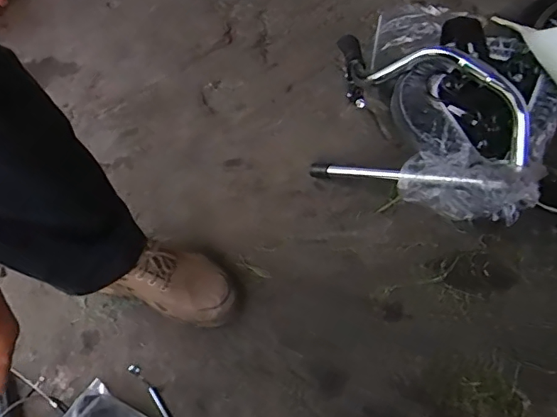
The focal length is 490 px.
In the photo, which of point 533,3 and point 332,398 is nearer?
point 332,398

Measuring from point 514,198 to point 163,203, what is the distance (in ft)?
1.759

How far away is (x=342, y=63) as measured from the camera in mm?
1005

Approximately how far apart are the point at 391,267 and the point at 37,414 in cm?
50.1

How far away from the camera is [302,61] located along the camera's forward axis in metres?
1.027

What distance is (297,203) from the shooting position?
2.612 ft

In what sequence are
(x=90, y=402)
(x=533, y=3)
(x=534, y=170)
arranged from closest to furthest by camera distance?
1. (x=90, y=402)
2. (x=534, y=170)
3. (x=533, y=3)

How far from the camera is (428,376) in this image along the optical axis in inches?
24.22

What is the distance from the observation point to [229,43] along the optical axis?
1098mm

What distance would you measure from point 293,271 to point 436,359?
224 millimetres

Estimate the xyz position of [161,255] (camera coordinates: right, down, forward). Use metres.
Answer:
(-0.155, 0.063, 0.658)

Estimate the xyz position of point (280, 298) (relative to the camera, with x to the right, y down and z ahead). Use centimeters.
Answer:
(0.2, 12.6, 69.2)

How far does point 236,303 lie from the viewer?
0.661m

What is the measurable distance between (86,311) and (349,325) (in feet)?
1.219

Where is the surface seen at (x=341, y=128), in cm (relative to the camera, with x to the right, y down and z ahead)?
(11.3, -14.3, 88.6)

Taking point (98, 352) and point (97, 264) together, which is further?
point (98, 352)

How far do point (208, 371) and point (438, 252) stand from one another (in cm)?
36.2

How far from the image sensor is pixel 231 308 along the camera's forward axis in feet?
2.147

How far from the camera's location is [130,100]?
3.248ft

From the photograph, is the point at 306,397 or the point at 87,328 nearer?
the point at 306,397

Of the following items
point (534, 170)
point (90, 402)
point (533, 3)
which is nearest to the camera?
point (90, 402)

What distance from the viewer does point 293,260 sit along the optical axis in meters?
0.733

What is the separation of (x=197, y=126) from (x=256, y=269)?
362 millimetres
